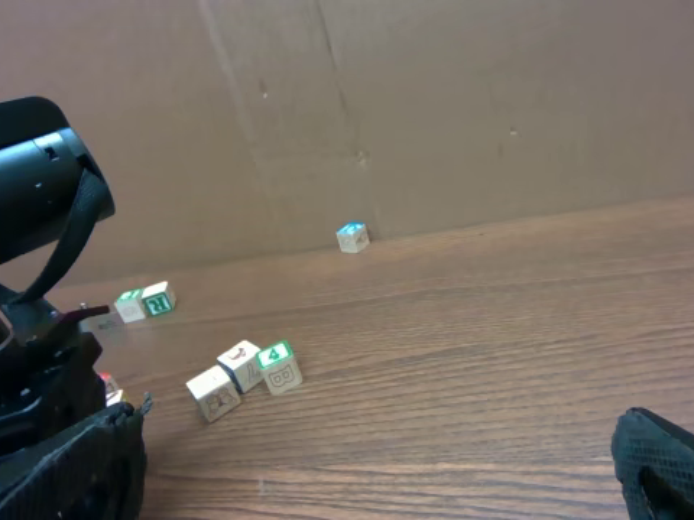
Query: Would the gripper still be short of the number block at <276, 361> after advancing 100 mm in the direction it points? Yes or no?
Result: yes
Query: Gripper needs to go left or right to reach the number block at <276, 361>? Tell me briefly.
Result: To center on the number block at <276, 361>, the arm must translate left.
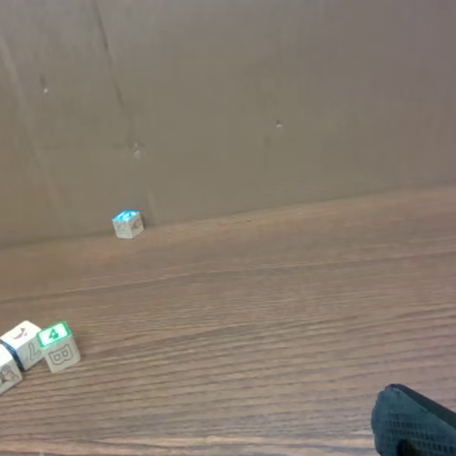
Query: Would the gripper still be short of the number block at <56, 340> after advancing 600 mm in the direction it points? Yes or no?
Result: no
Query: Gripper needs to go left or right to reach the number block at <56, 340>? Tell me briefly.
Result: To center on the number block at <56, 340>, the arm must translate left.
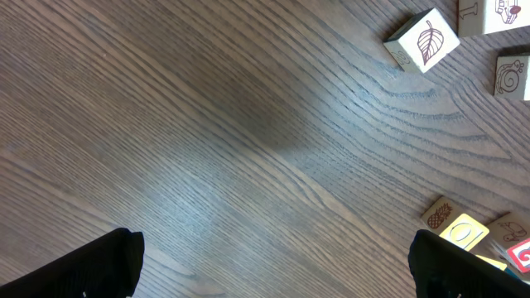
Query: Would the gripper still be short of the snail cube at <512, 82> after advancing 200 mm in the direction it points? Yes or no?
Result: no
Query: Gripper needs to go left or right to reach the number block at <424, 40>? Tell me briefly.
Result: To center on the number block at <424, 40>, the arm must translate right.
